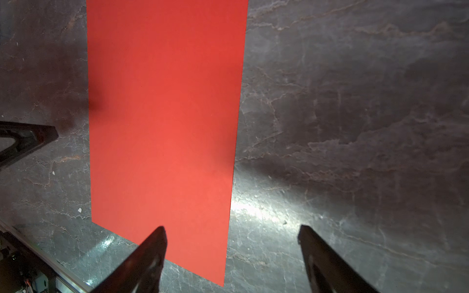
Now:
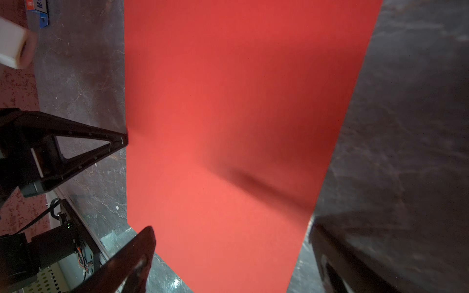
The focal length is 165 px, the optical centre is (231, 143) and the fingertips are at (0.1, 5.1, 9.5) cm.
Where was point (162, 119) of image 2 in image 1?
[125, 107]
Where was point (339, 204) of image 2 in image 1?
[248, 131]
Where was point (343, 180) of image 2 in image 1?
[247, 115]
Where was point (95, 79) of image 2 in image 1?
[55, 87]
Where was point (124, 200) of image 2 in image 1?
[88, 197]
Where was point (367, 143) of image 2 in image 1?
[254, 88]
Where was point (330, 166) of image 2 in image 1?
[240, 108]
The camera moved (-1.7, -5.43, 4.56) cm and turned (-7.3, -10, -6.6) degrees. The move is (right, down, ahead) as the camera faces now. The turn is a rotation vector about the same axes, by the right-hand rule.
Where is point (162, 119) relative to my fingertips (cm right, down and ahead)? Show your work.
Match in image 1: (125, 107)
Lens distortion: small
With the camera's turn undone = (125, 107) rotated by (7.3, 10, 6.6) degrees = (164, 79)
Shift in y = 79 - 119 = -40 px
Pixels from centre = 79 - 143 = -64 px
Depth = (focal length · move down - pixels from centre · move ahead) / shift = (165 · (-5.43) - (-64) · 4.56) / (-40) = (-895.95 - (-291.84)) / (-40) = -604.11 / (-40) = 15.1 cm
Right of the camera = (x - centre x) · depth / focal length = (162 - 231) · 15.1 / 165 = -6.3 cm
Down from the camera = (y - centre y) · depth / focal length = (119 - 143) · 15.1 / 165 = -2.2 cm
From the fingertips = (right, down, depth) - fingertips = (-6.3, -2.2, 15.1) - (0.1, 5.1, 9.5) = (-6.4, -7.3, 5.6) cm
Would closing now pinch that exact spot? no
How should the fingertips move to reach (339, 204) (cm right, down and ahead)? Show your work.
Match in image 1: (248, 131)
Lens distortion: small
With the camera's turn undone = (248, 131) rotated by (7.3, 10, 6.6) degrees = (281, 113)
Shift in y = 113 - 204 = -91 px
Pixels from centre = 113 - 143 = -30 px
Depth = (focal length · move down - pixels from centre · move ahead) / shift = (165 · (-5.43) - (-30) · 4.56) / (-91) = (-895.95 - (-136.8)) / (-91) = -759.15 / (-91) = 8.3 cm
Right of the camera ≈ 5.5 cm
Down from the camera ≈ 2.9 cm
From the fingertips = (right, down, depth) - fingertips = (5.5, 2.9, 8.3) - (0.1, 5.1, 9.5) = (5.4, -2.2, -1.2) cm
Would closing now pinch that exact spot? no
